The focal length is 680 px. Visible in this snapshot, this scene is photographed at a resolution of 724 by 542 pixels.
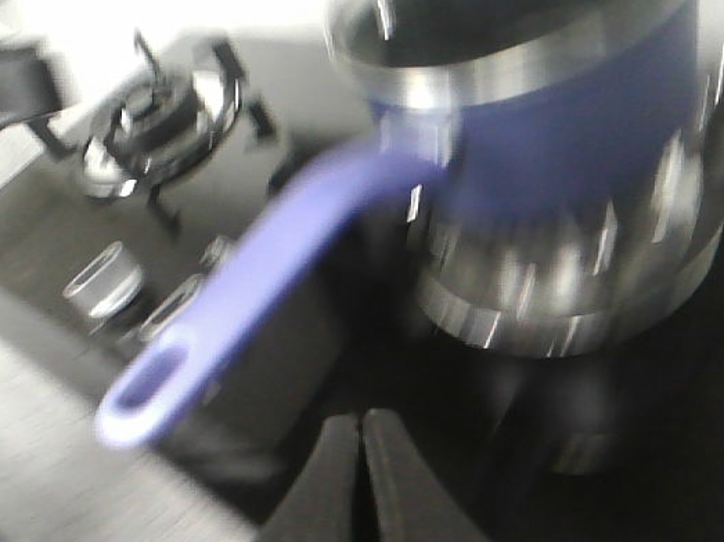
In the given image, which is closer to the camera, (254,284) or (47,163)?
(254,284)

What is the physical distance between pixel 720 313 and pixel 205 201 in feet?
1.320

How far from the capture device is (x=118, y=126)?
627 millimetres

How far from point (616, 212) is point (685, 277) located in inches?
2.58

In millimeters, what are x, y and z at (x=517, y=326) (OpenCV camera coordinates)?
(83, 30, 366)

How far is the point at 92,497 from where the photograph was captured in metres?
0.400

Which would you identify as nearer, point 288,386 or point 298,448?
point 298,448

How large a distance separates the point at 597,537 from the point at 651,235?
0.478 feet

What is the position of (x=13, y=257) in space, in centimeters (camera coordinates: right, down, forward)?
(-31.4, -1.2, 61.6)

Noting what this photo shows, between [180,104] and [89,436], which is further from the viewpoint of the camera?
[180,104]

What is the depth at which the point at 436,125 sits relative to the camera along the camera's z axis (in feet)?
0.952

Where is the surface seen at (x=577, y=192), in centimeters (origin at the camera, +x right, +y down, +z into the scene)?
(9.6, -3.5, 30.6)

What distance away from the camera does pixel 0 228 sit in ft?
2.172

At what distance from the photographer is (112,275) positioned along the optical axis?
0.488 meters

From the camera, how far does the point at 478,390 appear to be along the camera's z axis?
36.8 centimetres

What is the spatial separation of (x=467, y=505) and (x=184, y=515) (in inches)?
6.15

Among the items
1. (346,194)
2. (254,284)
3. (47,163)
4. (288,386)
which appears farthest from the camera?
(47,163)

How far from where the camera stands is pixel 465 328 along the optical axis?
38.5cm

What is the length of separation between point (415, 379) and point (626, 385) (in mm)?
111

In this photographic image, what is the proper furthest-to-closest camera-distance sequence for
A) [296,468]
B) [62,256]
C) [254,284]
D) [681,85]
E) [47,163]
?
[47,163]
[62,256]
[296,468]
[681,85]
[254,284]

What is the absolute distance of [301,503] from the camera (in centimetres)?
8.3

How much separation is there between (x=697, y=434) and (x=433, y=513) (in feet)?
0.909

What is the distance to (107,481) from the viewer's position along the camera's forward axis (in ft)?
1.328
